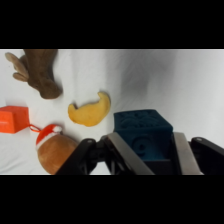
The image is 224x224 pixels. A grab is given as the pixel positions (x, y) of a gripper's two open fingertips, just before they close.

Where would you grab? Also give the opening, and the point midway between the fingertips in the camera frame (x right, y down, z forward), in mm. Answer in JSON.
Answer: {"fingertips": [[86, 99], [98, 126]], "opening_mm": 76, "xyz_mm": [-50, 0, 310]}

